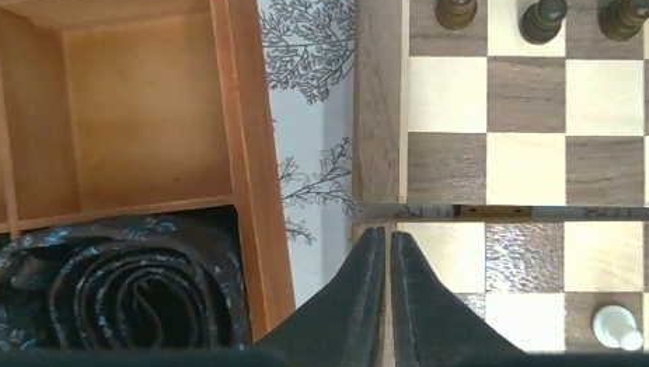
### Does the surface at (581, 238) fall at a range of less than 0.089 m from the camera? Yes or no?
no

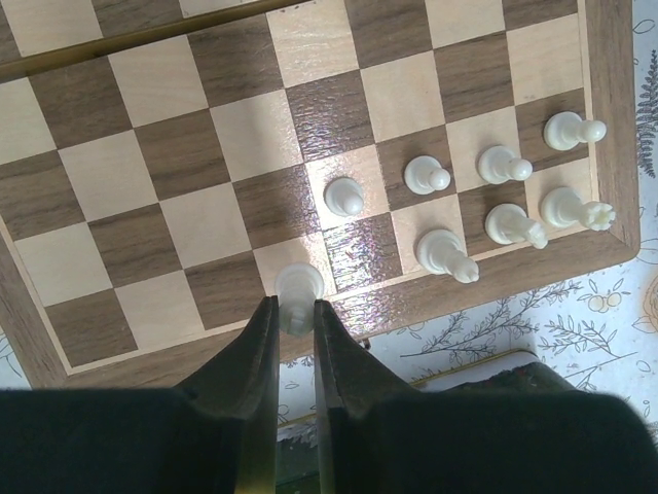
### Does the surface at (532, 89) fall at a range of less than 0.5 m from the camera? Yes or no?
yes

